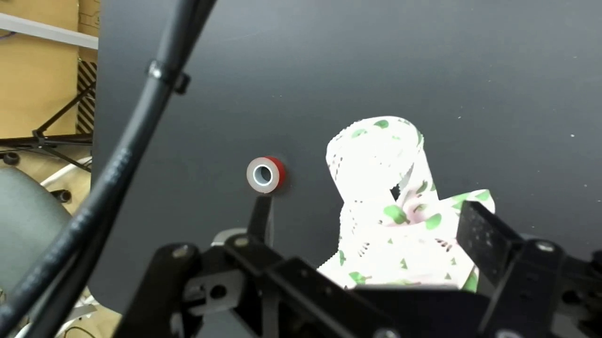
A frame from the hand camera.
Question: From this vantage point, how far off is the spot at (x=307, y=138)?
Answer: 0.497 m.

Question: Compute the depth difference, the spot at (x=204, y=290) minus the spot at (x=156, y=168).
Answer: -0.478 m.

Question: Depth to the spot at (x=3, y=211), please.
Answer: 1.097 m.

